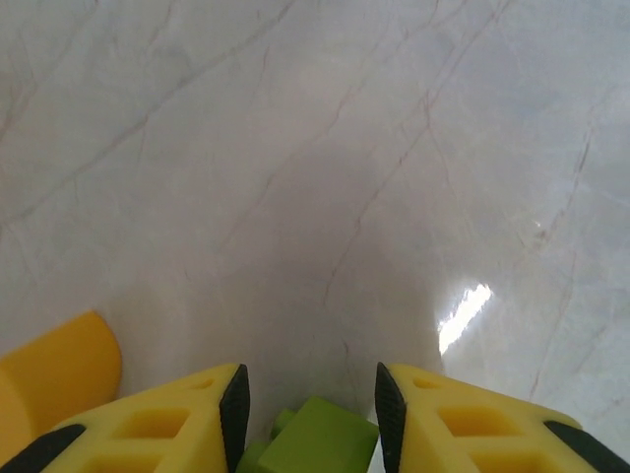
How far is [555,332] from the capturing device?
9.7 centimetres

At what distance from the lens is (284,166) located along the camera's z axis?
0.305ft

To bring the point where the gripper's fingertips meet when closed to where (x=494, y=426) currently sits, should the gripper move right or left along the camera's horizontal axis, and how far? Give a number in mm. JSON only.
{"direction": "right", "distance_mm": 31}

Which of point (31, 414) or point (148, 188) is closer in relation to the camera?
point (31, 414)

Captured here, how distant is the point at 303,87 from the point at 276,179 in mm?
23

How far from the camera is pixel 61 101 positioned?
9.2 cm

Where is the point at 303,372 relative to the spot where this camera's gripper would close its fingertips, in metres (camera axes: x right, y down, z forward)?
(-0.002, -0.001, 0.006)

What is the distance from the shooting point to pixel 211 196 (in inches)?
3.70

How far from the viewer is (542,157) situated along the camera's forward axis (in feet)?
0.302

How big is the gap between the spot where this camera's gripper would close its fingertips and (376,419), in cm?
2.2

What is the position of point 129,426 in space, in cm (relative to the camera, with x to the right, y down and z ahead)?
(-3.1, 3.2, 6.5)

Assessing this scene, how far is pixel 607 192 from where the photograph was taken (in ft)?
0.305

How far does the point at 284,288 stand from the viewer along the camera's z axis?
0.097 m

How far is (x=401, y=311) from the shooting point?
0.318 feet

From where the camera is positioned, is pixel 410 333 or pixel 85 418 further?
pixel 410 333

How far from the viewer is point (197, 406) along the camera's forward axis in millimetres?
68

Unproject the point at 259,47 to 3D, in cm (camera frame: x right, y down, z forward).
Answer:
(-1.2, -4.4, 9.0)

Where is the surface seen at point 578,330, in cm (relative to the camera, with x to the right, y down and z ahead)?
(6.8, 2.4, 9.7)

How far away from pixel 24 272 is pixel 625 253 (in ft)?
0.494

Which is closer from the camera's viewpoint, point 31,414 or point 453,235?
point 31,414

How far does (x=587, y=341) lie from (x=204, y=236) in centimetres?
10.0

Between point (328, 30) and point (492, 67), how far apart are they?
0.039 meters

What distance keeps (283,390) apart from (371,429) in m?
0.024

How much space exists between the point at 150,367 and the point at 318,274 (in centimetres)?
5.0
